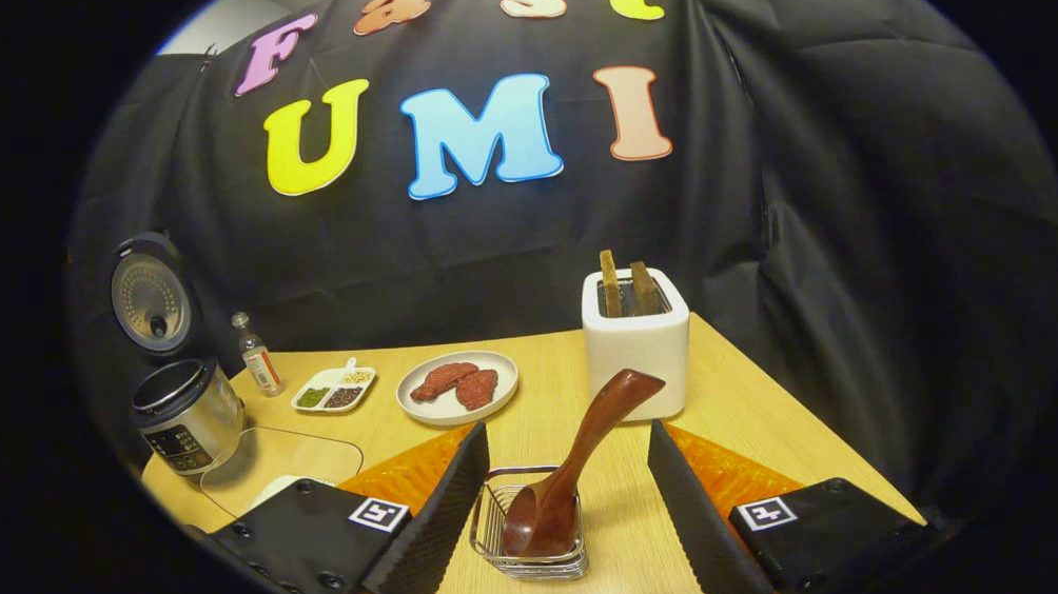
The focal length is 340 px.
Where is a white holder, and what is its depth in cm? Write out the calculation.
Location: (639, 344)
Edges: (586, 348), (687, 341)
Size in the image = √((687 - 586)² + (348 - 341)²) = 101 px
Physical size ≈ 11.6 cm
Depth = focal length · physical size / size in the image = 340 · 11.6 / 101 = 39.0 cm
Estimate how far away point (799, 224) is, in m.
0.671
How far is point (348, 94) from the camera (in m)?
0.535
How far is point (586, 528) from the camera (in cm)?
23.8
